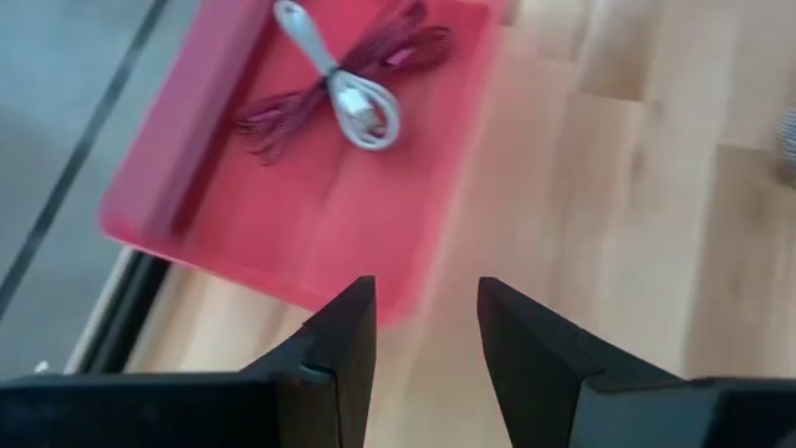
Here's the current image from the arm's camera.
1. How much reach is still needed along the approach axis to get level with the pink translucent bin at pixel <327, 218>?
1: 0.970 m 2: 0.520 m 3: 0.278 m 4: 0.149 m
4
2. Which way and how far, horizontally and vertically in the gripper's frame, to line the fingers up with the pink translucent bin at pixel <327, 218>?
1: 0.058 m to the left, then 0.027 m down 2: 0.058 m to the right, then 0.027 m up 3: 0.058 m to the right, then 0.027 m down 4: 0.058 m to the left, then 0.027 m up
1
